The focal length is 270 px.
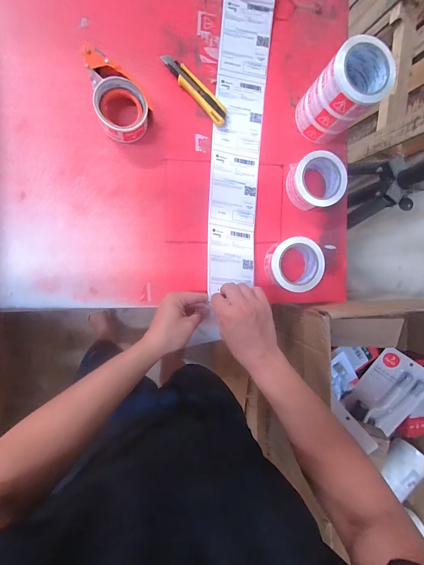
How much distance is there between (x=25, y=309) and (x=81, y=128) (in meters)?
0.350

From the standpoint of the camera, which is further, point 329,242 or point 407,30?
point 407,30

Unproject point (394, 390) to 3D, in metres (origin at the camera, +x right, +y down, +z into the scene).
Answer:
(0.546, 0.324, 0.818)

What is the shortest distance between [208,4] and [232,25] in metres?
0.059

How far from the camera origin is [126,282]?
534 mm

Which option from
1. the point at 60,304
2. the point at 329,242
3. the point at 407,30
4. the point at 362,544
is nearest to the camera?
the point at 362,544

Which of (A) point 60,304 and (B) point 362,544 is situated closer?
(B) point 362,544

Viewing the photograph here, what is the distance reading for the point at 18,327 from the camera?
3.880ft

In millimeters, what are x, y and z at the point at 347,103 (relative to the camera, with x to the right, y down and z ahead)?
(228, -301, 460)

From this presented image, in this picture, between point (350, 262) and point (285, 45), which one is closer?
point (285, 45)

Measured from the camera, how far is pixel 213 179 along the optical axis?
1.751ft

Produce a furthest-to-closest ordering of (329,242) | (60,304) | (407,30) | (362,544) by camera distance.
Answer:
(407,30)
(329,242)
(60,304)
(362,544)

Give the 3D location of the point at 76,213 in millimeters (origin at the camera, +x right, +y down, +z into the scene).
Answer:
(-251, -128, 508)

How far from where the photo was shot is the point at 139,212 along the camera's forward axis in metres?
0.530

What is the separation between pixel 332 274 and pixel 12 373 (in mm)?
1287

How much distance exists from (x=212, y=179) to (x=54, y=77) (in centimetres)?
33.1

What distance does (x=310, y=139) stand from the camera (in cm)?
57.0

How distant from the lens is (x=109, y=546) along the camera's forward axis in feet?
0.731

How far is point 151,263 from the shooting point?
541 mm

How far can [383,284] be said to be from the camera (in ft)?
3.538

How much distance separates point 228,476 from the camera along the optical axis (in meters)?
0.337

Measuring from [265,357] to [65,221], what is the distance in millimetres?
426

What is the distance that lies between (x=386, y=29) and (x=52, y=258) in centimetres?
129.8
